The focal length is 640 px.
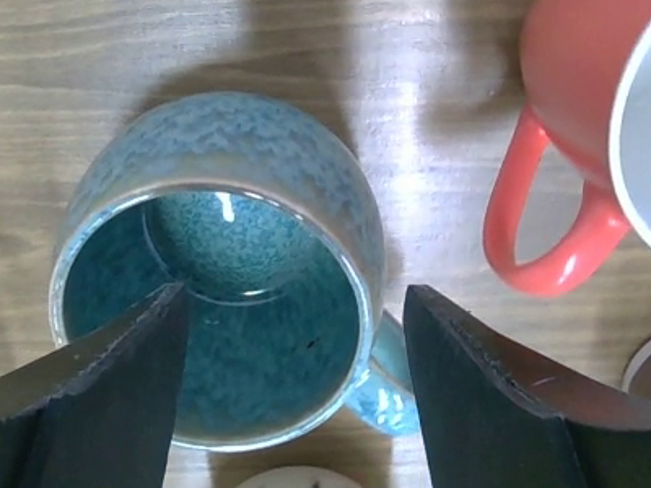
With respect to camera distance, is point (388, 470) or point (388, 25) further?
point (388, 470)

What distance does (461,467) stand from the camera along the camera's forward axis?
106 millimetres

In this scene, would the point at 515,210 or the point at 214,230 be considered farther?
the point at 214,230

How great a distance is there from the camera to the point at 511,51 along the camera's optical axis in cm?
23.0

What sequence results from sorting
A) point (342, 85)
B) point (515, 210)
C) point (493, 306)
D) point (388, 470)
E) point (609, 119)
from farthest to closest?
point (388, 470), point (493, 306), point (342, 85), point (515, 210), point (609, 119)

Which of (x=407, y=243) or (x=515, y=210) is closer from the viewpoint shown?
(x=515, y=210)

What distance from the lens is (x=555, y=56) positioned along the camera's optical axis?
0.17 meters

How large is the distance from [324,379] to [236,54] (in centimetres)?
11.9

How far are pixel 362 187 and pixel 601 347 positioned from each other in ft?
0.54

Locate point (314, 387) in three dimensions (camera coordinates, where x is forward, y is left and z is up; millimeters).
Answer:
(206, 4, -47)

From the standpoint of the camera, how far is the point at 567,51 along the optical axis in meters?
0.17

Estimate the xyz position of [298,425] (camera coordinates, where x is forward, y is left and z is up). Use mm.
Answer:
(198, 8, -57)

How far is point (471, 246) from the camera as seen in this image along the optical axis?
10.48 inches

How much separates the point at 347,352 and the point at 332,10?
0.12 m

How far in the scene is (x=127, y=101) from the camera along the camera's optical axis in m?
0.24

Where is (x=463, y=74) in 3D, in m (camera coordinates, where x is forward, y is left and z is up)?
(0.233, -0.051, 0.061)

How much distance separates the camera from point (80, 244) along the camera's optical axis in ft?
0.56

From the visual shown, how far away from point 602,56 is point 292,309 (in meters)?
0.14

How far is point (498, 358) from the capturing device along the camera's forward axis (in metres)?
0.10

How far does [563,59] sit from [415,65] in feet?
0.24

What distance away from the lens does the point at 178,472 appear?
0.33 meters

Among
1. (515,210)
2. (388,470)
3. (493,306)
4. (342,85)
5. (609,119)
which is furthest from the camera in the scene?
(388,470)

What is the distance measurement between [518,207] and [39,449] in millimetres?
169
